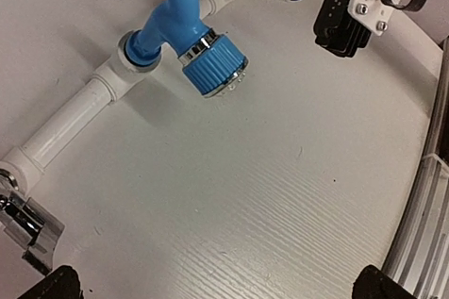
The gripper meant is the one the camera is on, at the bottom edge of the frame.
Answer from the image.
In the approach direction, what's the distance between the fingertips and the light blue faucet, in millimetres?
127
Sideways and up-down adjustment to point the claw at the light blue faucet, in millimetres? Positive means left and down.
[+5, -38]
